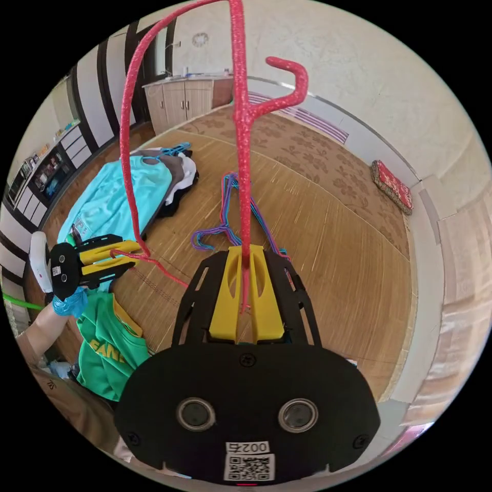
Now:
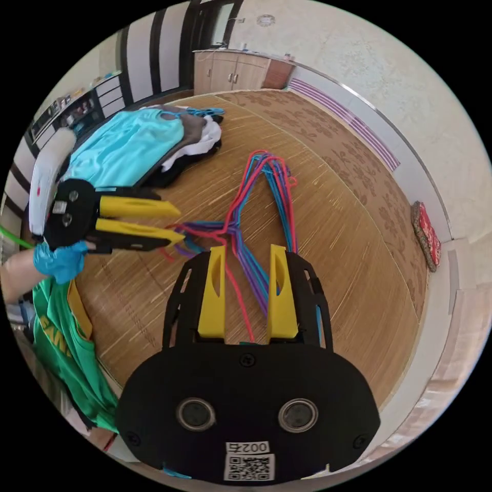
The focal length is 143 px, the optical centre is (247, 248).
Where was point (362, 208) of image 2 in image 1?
[316, 187]
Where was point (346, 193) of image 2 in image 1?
[300, 180]
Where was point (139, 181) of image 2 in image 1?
[154, 215]
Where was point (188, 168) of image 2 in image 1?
[183, 197]
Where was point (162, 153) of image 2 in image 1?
[164, 192]
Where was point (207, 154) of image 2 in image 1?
[192, 185]
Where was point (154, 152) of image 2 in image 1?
[158, 193]
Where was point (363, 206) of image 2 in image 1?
[316, 184]
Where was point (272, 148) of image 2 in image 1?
[235, 166]
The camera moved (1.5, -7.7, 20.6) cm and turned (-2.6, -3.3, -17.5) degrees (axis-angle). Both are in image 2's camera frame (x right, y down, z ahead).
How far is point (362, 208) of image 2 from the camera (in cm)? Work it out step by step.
Match in image 1: (316, 187)
Lens distortion: too large to triangulate
Depth by eye ≈ 58.8 cm
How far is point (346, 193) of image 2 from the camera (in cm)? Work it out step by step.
Match in image 1: (300, 180)
Lens distortion: too large to triangulate
Depth by eye ≈ 58.5 cm
